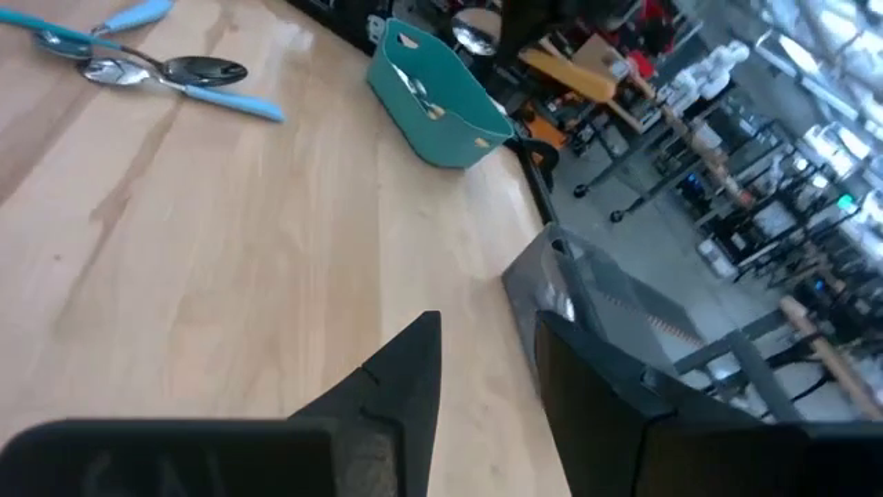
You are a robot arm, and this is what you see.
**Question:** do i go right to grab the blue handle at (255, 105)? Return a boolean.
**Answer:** false

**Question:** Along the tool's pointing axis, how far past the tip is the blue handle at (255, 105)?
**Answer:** 32.6 centimeters

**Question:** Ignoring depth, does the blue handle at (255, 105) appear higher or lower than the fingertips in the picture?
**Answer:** higher

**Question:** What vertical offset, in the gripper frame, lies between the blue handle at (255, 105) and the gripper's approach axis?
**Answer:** 3.6 centimeters up

